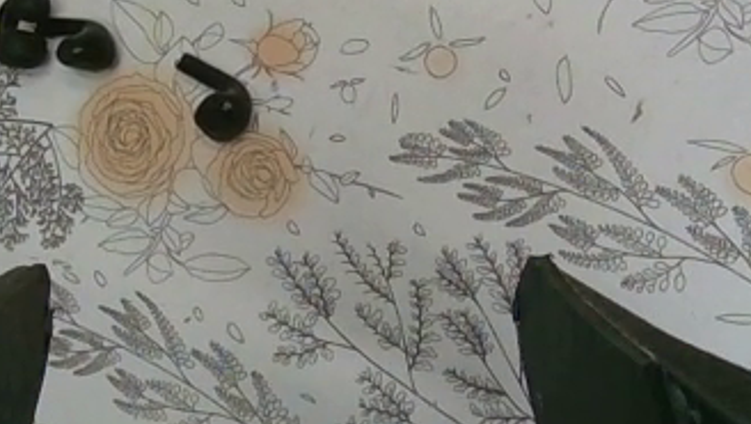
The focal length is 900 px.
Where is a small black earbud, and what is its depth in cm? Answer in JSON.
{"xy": [227, 108], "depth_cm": 26.6}
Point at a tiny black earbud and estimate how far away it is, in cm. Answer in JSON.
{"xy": [24, 17], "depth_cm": 28.8}
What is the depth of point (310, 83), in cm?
27.0
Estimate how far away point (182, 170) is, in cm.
28.0
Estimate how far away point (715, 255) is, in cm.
24.0
